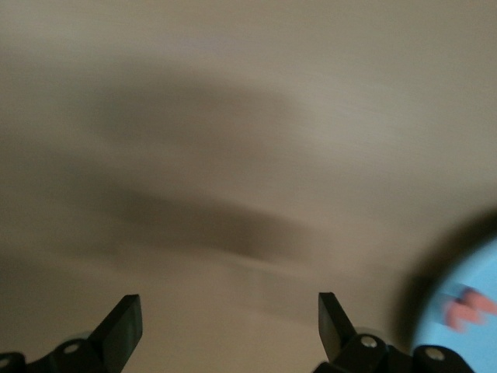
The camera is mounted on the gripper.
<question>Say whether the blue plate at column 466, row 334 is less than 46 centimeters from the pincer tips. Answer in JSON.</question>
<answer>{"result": true}</answer>
